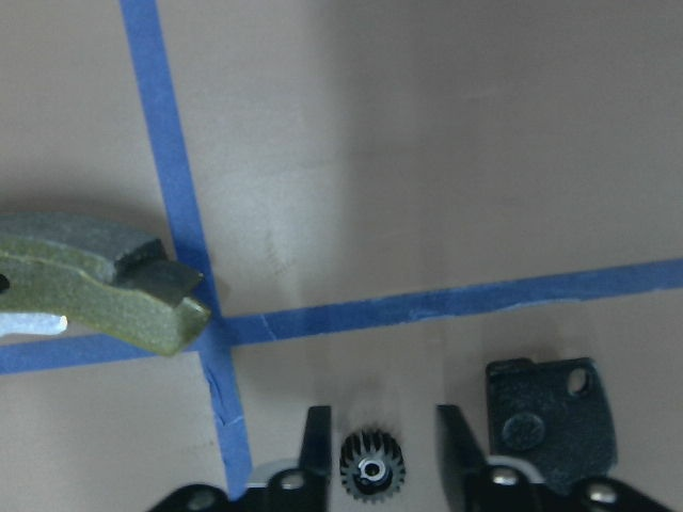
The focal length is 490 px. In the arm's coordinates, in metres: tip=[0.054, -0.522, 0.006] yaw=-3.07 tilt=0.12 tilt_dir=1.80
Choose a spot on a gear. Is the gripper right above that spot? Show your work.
Gear: at (370, 461)
Spot straight below the gripper: (380, 419)
Error right in the image ≈ -0.004 m
Error up in the image ≈ -0.011 m
Image right, in the arm's axes = (cos(yaw), sin(yaw)) = (cos(-3.07), sin(-3.07)) = (-0.997, -0.072)
Image up, in the arm's axes = (-sin(yaw), cos(yaw)) = (0.072, -0.997)
Move = error right * image right + error up * image up = -0.004 * (-0.997, -0.072) + (-0.011) * (0.072, -0.997) = (0.003, 0.011) m
New position = tip + move = (0.054, -0.522) + (0.003, 0.011) = (0.057, -0.511) m
Length of the move = sqrt(0.003^2 + 0.011^2) = 0.011 m
Lined up (within 0.02 m)? 0.011 < 0.02, so yes
